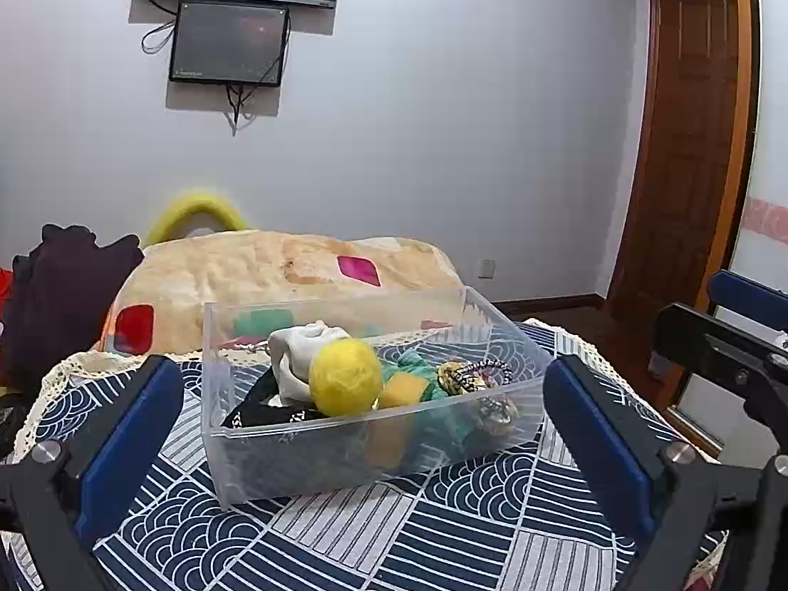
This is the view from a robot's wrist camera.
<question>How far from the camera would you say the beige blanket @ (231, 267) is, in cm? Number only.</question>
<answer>79.1</answer>
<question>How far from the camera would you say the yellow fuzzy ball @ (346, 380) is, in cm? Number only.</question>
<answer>23.5</answer>
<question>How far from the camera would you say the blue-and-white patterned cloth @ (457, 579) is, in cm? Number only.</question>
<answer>19.3</answer>
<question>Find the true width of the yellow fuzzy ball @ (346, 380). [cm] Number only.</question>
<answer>4.3</answer>
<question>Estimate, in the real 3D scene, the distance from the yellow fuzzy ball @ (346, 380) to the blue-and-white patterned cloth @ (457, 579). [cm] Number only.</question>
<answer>14.2</answer>
